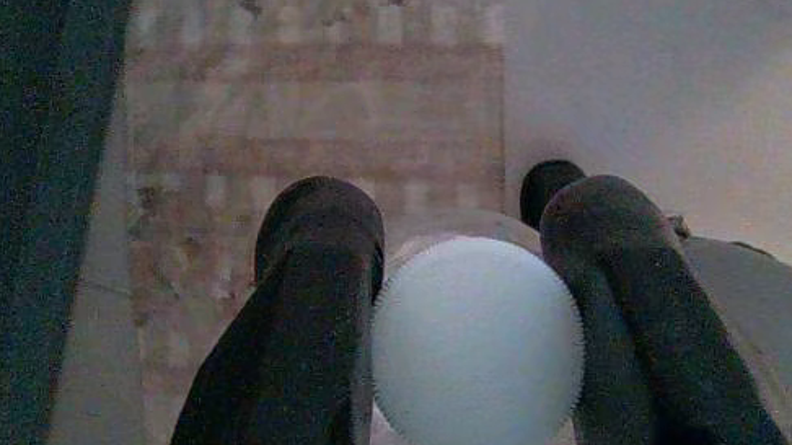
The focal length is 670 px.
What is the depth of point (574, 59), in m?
0.605
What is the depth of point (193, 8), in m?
0.646
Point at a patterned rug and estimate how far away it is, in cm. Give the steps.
Pixel: (307, 41)
Edges: (131, 185), (503, 176)
Apparent size = √((503 - 131)² + (185 - 176)²) = 372 px
True size ≈ 37.9 cm
Distance = focal length · true size / apparent size = 670 · 37.9 / 372 = 68.3 cm
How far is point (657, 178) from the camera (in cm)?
60.8
